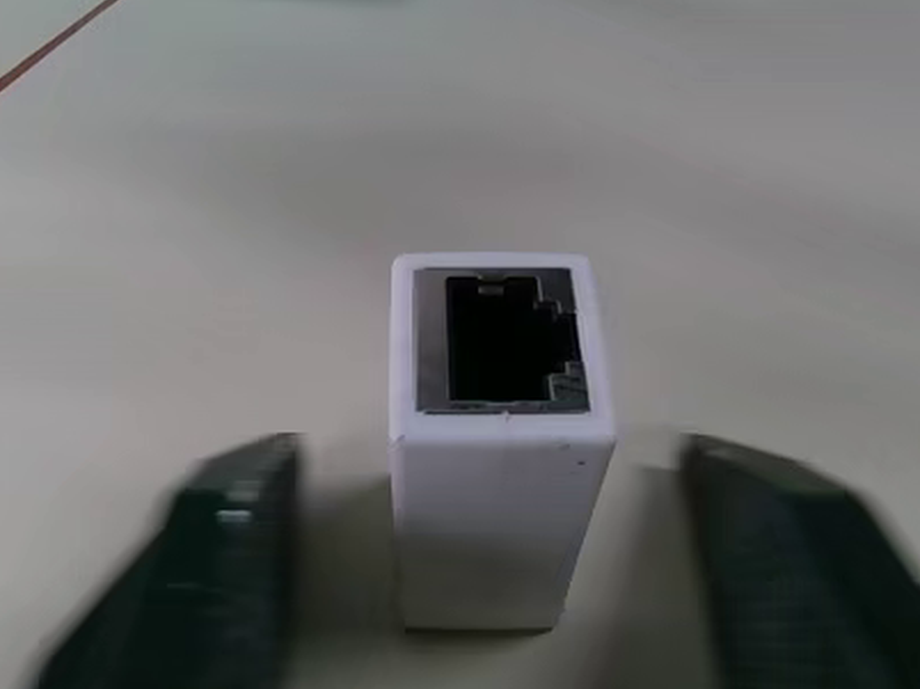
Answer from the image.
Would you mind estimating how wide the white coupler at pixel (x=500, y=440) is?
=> 18 millimeters
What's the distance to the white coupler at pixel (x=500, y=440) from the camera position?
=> 73 millimeters
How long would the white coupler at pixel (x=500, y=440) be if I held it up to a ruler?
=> 38 millimeters
